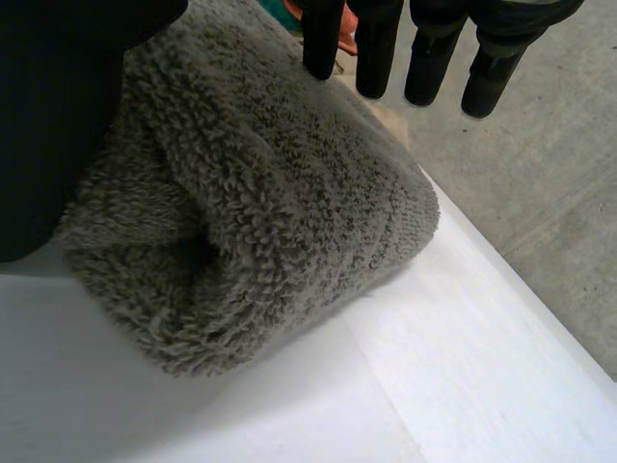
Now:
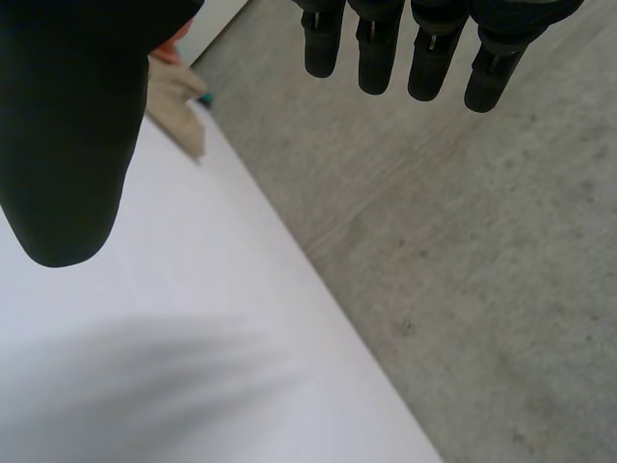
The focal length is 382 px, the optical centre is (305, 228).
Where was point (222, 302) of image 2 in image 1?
[508, 327]
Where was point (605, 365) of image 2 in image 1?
out of view
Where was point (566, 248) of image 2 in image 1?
out of view
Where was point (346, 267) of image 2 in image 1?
[561, 270]
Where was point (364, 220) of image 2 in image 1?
[584, 214]
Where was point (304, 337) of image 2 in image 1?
[569, 361]
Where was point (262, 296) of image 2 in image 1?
[520, 314]
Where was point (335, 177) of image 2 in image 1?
[536, 165]
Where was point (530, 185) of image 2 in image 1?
out of view
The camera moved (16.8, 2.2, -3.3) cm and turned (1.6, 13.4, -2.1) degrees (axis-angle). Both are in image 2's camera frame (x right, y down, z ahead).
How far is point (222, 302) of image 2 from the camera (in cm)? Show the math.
In image 1: (508, 327)
Lens distortion: small
Without the rotation = (508, 327) rotated by (-1.6, -13.4, 2.1) degrees = (402, 335)
Parallax in x = 402 - 222 = 180 px
Pixels from centre = 402 - 305 = 97 px
Depth = (focal length × move right - pixels from centre × move ahead) / parallax = (382 × 16.8 - 97 × (-3.3)) / 180 = (6417.6 - (-320.1)) / 180 = 6737.7 / 180 = 37.4 cm
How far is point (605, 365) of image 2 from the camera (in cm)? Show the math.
In image 1: out of view, so can't triangulate
Estimated depth ≈ 48.5 cm
